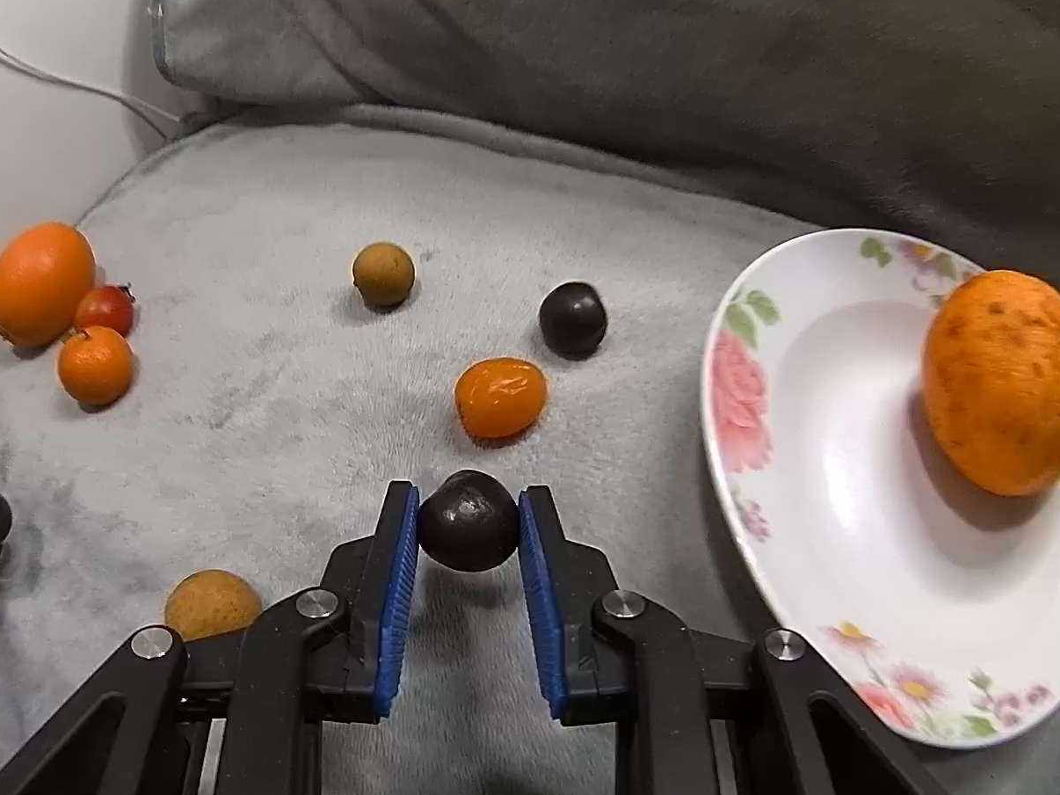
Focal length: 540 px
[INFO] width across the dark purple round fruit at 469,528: 2.3cm.
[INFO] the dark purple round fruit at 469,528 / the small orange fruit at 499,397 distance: 5.2cm.
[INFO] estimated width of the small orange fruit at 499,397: 2.7cm.
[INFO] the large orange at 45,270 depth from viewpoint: 22.5cm.
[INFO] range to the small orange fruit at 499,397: 15.7cm.
